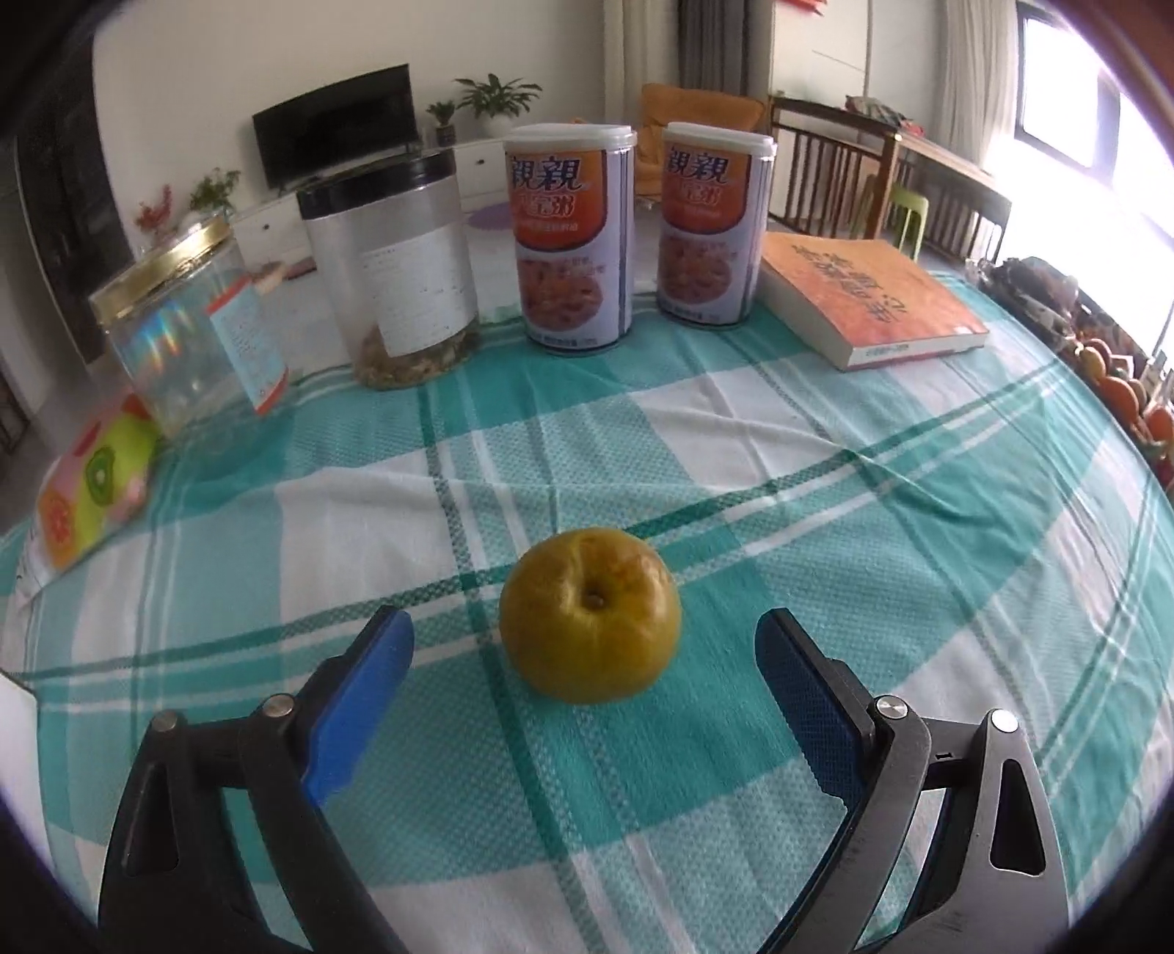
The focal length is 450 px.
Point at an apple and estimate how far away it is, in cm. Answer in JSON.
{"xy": [588, 610], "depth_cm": 10.2}
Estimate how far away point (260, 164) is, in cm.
146.3
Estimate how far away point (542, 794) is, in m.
0.107
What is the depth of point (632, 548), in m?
0.111
